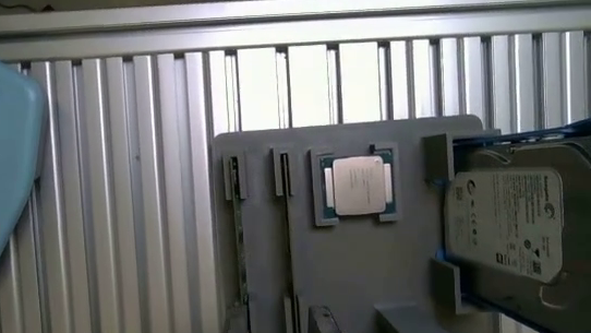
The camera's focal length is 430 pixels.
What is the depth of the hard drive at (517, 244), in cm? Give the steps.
Actual span: about 10.7 cm
Edge pixels: (517, 134), (517, 319)
Apparent span = 319 - 134 = 185 px
Depth = focal length * actual span / apparent span = 430 * 10.7 / 185 = 24.9 cm
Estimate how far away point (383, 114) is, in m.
0.337
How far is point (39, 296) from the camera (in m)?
0.343
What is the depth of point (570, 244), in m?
0.203
